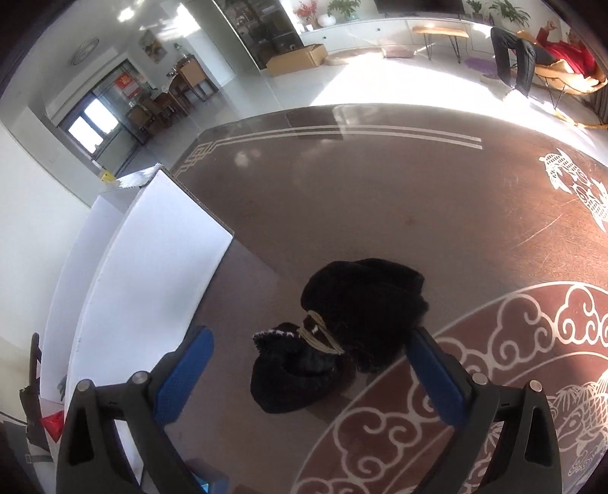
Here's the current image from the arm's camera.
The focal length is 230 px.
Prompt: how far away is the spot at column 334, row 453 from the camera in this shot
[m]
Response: 0.106 metres

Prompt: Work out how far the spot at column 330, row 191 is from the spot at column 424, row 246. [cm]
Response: 9.7 centimetres

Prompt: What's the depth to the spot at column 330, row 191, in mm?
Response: 201 millimetres

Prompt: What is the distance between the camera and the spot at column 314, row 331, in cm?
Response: 11.5 centimetres

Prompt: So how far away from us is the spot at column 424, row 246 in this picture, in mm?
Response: 146 millimetres

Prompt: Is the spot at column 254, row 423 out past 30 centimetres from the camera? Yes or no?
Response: No

